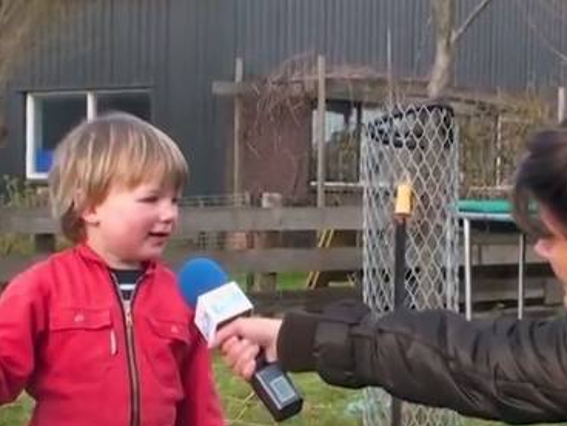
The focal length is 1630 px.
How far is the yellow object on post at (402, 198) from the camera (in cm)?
662.9
